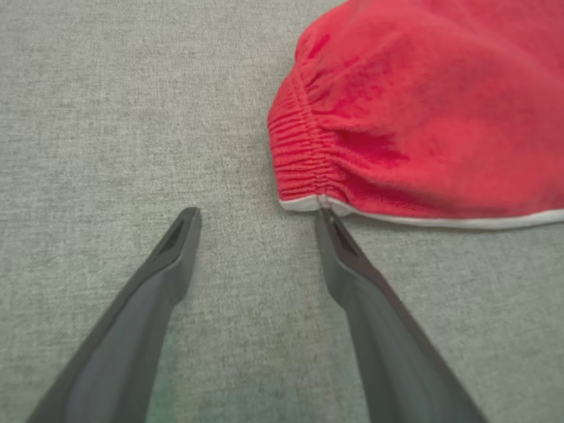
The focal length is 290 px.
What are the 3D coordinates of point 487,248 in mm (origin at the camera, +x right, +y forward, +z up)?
(81, 120, -15)

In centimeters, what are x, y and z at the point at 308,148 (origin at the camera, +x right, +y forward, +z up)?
(0.8, 9.2, 2.0)

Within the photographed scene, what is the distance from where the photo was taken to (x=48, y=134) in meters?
0.097

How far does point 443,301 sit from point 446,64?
0.260 feet

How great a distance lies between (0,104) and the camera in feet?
0.321

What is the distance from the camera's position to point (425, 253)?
113 mm

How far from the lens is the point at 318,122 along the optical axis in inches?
3.63

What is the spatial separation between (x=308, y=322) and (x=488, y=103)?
9.3 centimetres

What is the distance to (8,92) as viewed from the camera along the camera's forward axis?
10.1 cm

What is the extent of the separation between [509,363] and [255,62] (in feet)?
0.520

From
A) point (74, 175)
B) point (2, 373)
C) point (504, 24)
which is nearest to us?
point (2, 373)

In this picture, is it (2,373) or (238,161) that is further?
(238,161)

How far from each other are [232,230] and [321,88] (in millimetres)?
56

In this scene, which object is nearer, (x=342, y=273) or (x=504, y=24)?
(x=342, y=273)

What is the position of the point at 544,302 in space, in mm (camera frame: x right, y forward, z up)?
(101, 118, -35)

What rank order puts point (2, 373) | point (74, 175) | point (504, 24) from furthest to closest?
point (504, 24) > point (74, 175) > point (2, 373)

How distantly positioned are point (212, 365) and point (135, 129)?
0.293 ft

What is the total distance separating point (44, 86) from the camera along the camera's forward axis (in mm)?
106

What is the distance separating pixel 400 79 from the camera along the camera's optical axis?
90 mm

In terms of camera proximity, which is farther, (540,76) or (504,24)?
(504,24)

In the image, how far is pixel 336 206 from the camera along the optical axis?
10.1 cm

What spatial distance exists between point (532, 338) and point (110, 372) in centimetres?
13.9

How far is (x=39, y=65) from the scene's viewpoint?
11.0 cm
